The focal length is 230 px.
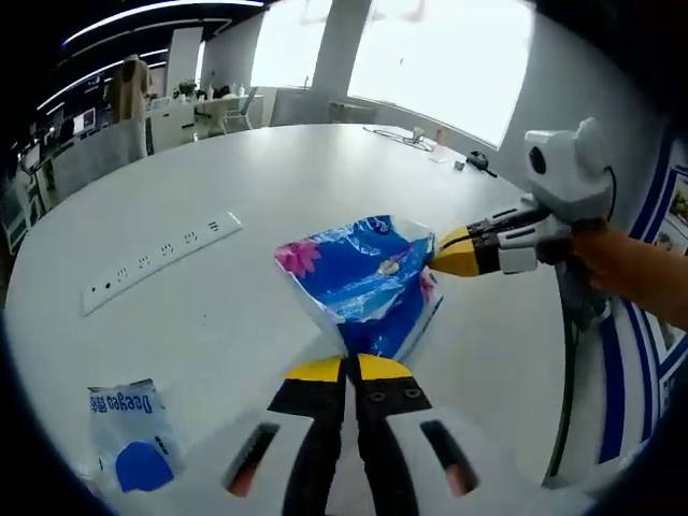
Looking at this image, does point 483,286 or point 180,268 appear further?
point 483,286

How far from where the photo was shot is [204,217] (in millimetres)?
312

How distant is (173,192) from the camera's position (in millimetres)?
346

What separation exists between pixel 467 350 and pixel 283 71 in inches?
151.45

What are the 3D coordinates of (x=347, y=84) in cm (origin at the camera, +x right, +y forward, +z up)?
(-2.8, 204.3, 195.9)

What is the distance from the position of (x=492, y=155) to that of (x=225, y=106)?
133.58 inches

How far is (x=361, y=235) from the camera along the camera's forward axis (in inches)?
6.68

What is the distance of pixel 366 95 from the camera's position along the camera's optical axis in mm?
2049

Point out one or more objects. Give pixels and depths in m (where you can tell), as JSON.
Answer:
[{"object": "blue-and-white Deeyeo packet", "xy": [130, 435]}, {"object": "blue tissue pack", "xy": [360, 274], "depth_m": 0.149}, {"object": "white power strip", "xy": [162, 251], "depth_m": 0.240}, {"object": "white table", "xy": [247, 172], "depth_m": 0.456}]

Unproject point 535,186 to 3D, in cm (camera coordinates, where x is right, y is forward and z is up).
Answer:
(16.2, 14.1, 6.1)

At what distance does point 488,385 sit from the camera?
19.8 cm

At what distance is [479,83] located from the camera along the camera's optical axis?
1324mm

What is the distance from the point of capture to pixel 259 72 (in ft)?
8.84

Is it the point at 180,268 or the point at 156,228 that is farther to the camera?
the point at 156,228

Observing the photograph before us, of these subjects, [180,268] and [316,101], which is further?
[316,101]

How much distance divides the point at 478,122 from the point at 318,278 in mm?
2216

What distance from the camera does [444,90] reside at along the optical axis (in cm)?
157.4

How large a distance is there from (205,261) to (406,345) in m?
0.25
